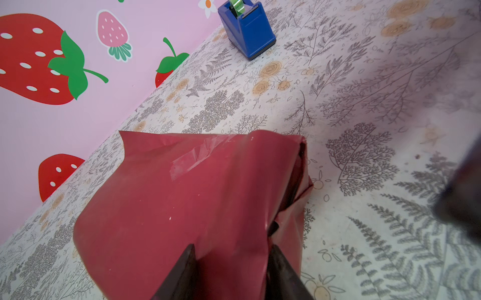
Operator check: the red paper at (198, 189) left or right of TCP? left
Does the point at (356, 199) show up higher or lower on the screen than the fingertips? higher
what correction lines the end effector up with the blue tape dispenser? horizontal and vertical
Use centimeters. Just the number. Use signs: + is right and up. [+2.4, +15.6]
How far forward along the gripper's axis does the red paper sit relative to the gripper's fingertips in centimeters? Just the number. 3.7
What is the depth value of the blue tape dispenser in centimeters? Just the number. 29.0
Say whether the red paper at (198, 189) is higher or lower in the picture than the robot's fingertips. higher
